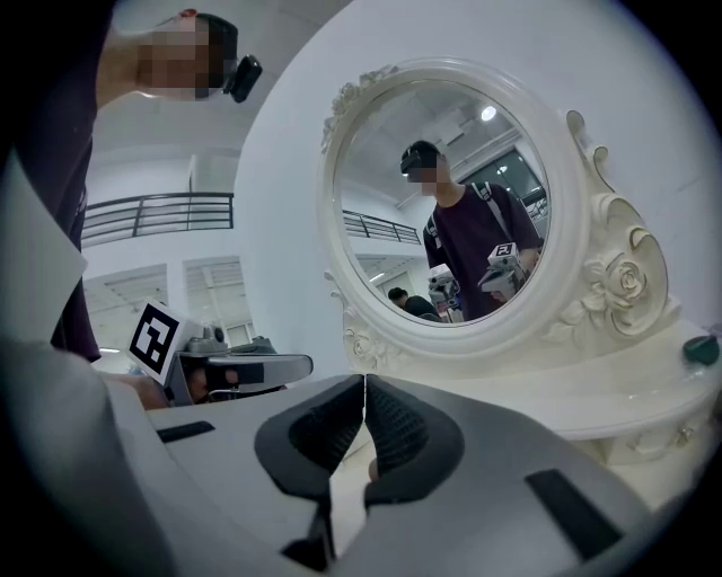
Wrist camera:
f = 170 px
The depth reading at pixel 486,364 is 23.4cm.
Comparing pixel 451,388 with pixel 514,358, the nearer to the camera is pixel 514,358.
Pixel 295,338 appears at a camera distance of 86.2cm.
